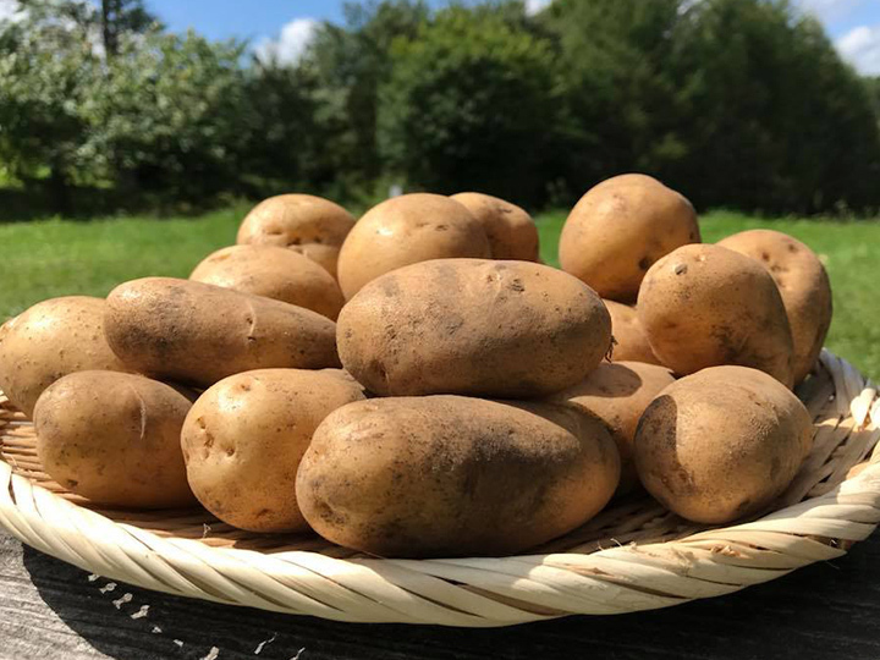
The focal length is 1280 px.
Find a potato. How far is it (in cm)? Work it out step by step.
Location: (455, 476)
Endpoints: (298, 483), (619, 468)
Size in pixels = sqrt((619 - 298)**2 + (483 - 468)**2) = 321 px
True size ~ 11.5 cm
Distance = focal length * true size / size in pixels = 1280 * 11.5 / 321 = 45.9 cm
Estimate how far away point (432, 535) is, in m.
0.457
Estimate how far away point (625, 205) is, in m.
0.525
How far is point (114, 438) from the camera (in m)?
0.478
